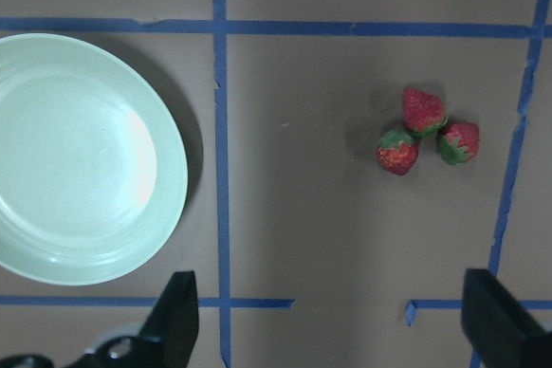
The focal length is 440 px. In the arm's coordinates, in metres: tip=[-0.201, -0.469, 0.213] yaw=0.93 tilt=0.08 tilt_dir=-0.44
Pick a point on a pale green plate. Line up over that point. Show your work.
Pale green plate: pixel (87, 168)
Going straight down, the gripper lands at: (312, 151)
Error right in the picture ~ -0.181 m
Error up in the picture ~ -0.008 m
Picture right, in the arm's axes = (cos(yaw), sin(yaw)) = (cos(0.93), sin(0.93)) = (0.598, 0.802)
Picture up, in the arm's axes = (-sin(yaw), cos(yaw)) = (-0.802, 0.598)
Move = error right * picture right + error up * picture up = -0.181 * (0.598, 0.802) + (-0.008) * (-0.802, 0.598) = (-0.102, -0.150) m
Goal = tip + move = (-0.201, -0.469) + (-0.102, -0.150) = (-0.303, -0.619) m
Distance to move = sqrt((-0.102)**2 + (-0.150)**2) = 0.181 m
Already lined up (within 0.02 m)? 0.181 >= 0.02, so no
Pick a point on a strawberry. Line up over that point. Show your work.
Strawberry: pixel (425, 118)
Going straight down, the gripper lands at: (312, 151)
Error right in the picture ~ 0.082 m
Error up in the picture ~ 0.030 m
Picture right, in the arm's axes = (cos(yaw), sin(yaw)) = (cos(0.93), sin(0.93)) = (0.598, 0.802)
Picture up, in the arm's axes = (-sin(yaw), cos(yaw)) = (-0.802, 0.598)
Move = error right * picture right + error up * picture up = 0.082 * (0.598, 0.802) + 0.030 * (-0.802, 0.598) = (0.025, 0.084) m
Goal = tip + move = (-0.201, -0.469) + (0.025, 0.084) = (-0.176, -0.385) m
Distance to move = sqrt(0.025**2 + 0.084**2) = 0.088 m
Already lined up (within 0.02 m)? 0.088 >= 0.02, so no
